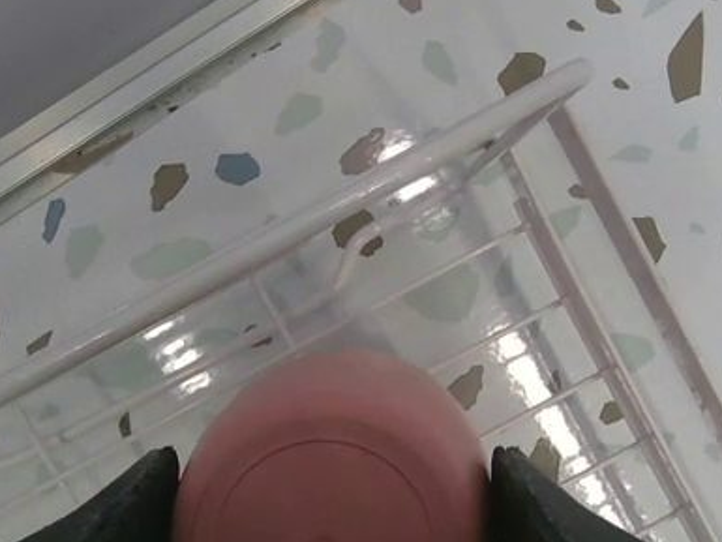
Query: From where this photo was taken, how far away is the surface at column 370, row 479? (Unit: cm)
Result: 12.0 centimetres or so.
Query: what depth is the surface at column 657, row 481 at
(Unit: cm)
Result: 26.8 centimetres.
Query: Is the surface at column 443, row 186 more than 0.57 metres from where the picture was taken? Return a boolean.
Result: False
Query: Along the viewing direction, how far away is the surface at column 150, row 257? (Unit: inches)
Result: Roughly 10.6 inches from the viewpoint.
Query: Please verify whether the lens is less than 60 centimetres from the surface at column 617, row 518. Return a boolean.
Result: True
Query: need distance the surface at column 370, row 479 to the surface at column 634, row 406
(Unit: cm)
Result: Around 17.9 centimetres.
